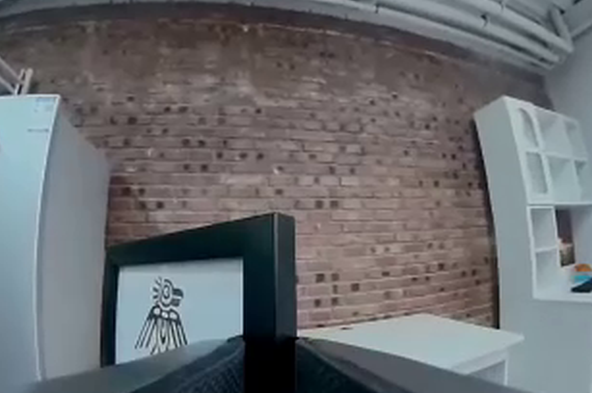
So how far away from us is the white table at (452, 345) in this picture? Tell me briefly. The depth is 84.3 cm.
